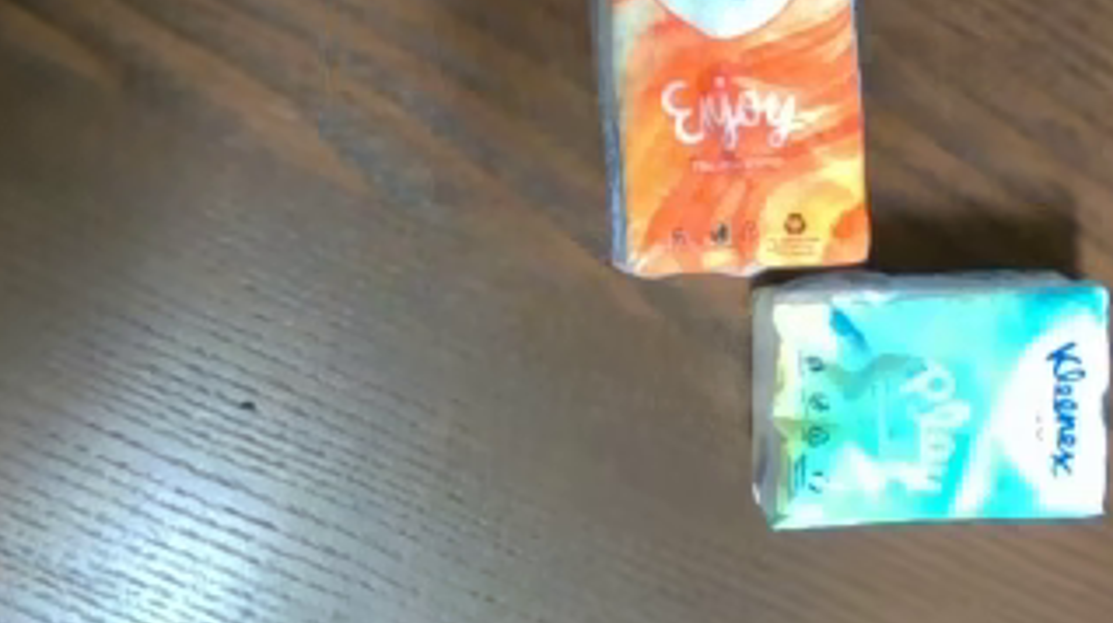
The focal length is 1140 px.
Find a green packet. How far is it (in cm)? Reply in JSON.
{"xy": [929, 376], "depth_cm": 23.7}
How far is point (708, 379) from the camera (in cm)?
26.6
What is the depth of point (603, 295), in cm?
26.2
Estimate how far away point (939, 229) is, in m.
0.267
